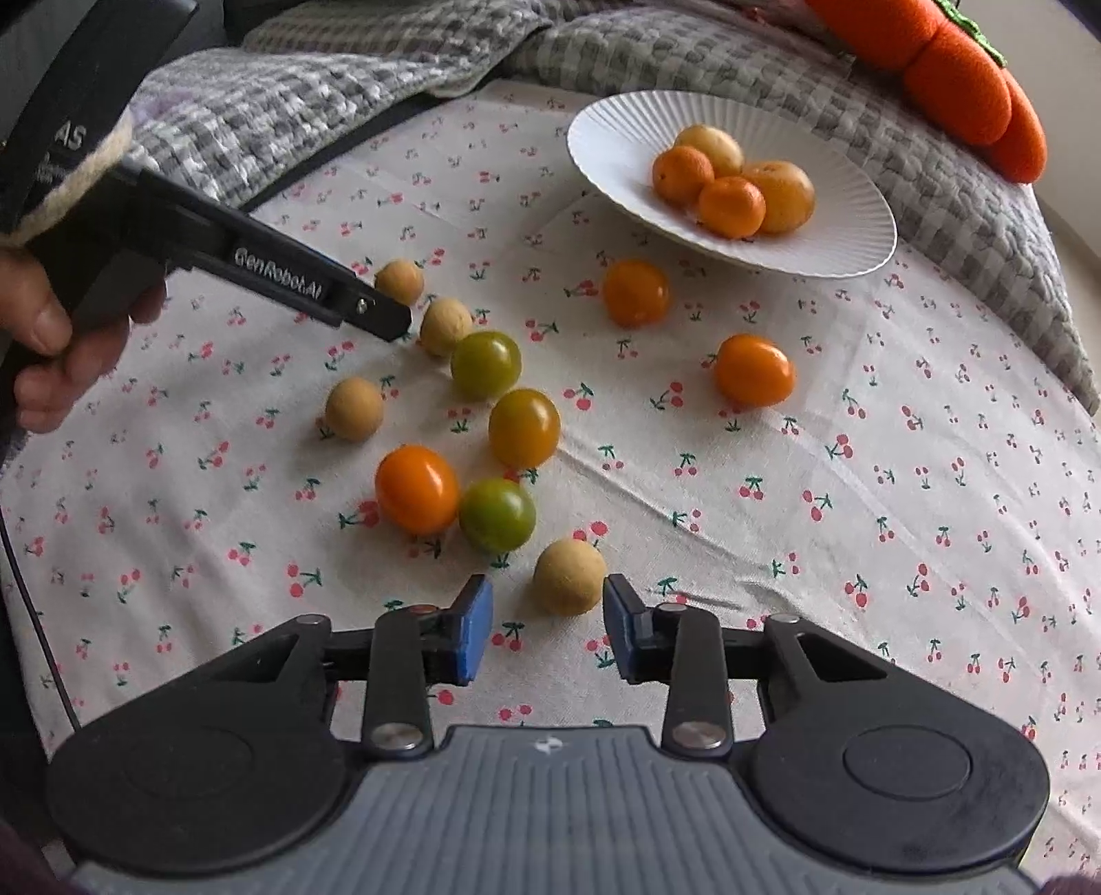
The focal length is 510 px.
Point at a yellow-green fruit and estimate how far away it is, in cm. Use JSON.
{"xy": [449, 321], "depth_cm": 22.0}
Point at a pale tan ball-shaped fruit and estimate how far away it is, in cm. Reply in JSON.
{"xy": [568, 582], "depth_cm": 17.1}
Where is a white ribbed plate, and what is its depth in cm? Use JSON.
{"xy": [617, 135], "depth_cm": 28.1}
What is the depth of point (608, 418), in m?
0.221
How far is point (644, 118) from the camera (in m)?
0.292
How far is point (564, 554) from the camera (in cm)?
17.3
